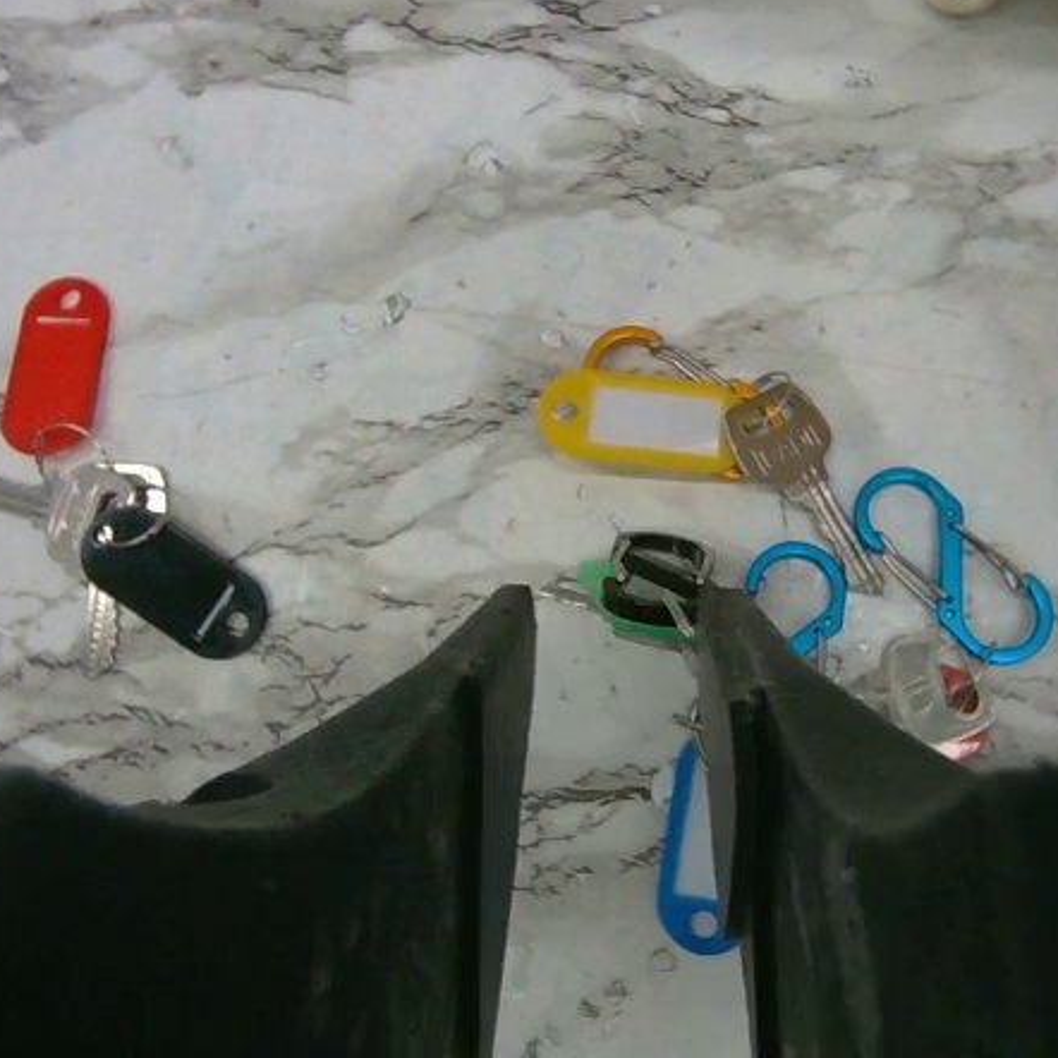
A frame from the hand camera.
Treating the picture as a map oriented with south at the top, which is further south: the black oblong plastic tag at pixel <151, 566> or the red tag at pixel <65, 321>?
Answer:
The red tag
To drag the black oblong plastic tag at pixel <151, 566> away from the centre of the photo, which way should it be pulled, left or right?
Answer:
Left
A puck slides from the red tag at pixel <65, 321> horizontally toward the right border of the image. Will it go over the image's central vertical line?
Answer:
Yes
